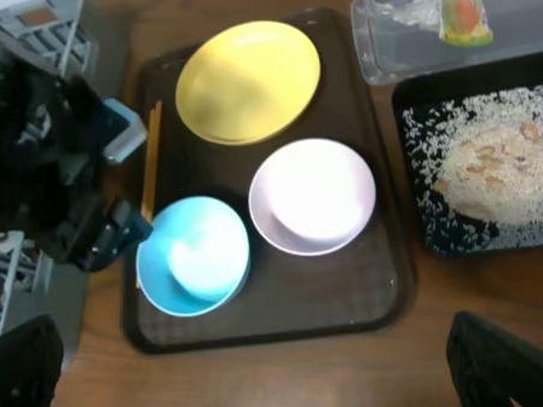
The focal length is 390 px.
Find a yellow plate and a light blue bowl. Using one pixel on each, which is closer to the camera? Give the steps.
Yellow plate: pixel (248, 79), depth ≈ 50.7 cm
Light blue bowl: pixel (195, 251), depth ≈ 43.6 cm
Depths: 43.6 < 50.7
Answer: light blue bowl
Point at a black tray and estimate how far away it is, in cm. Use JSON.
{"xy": [338, 294], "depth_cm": 37.7}
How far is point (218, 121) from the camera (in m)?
0.496
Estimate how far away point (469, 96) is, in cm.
41.0
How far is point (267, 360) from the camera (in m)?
0.375
